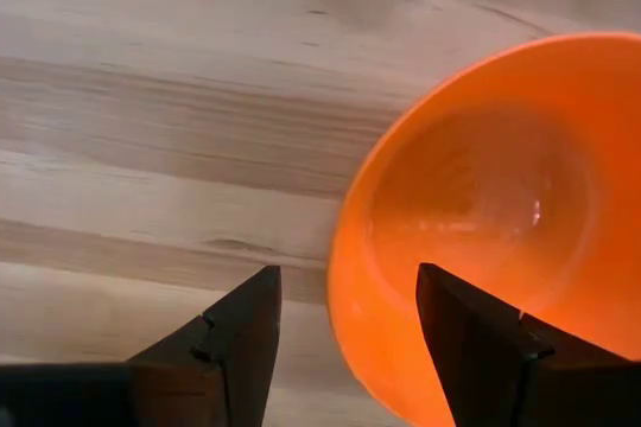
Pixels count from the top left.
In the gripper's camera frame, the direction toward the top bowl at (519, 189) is up.
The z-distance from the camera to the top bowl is 0.142 meters.
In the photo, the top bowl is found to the right of the gripper.
